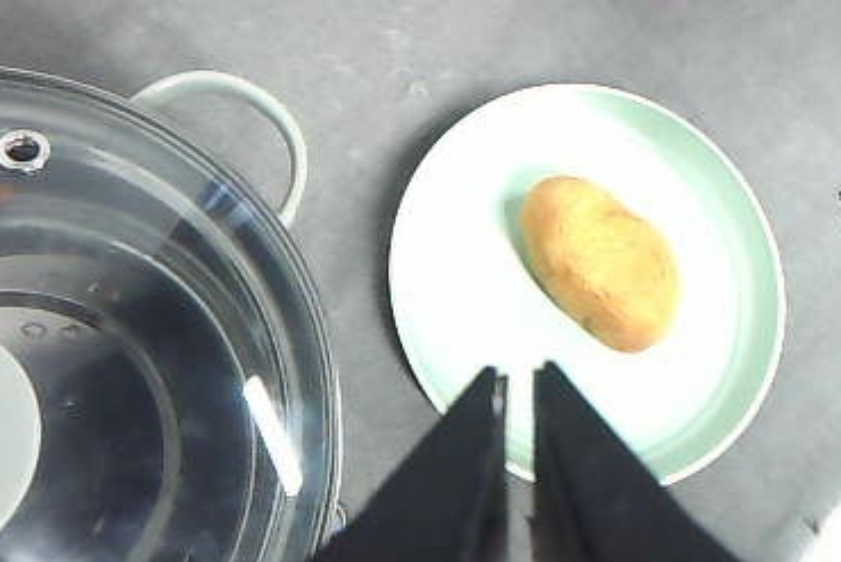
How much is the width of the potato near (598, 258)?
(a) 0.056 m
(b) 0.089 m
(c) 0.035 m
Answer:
(a) 0.056 m
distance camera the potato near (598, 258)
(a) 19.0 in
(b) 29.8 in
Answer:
(a) 19.0 in
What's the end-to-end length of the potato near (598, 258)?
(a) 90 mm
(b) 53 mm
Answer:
(a) 90 mm
